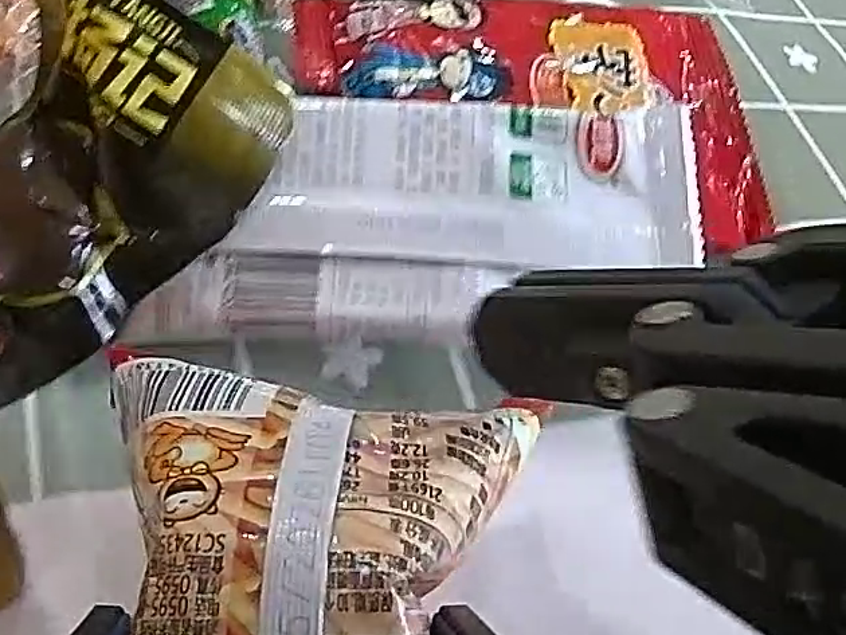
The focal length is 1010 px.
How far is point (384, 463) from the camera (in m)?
0.145
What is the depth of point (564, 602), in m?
0.196
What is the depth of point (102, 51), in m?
0.191
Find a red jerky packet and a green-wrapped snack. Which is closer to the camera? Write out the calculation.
Red jerky packet: at (388, 51), depth ≈ 24.6 cm
Green-wrapped snack: at (149, 129), depth ≈ 19.8 cm
Depths: 19.8 < 24.6
Closer: green-wrapped snack
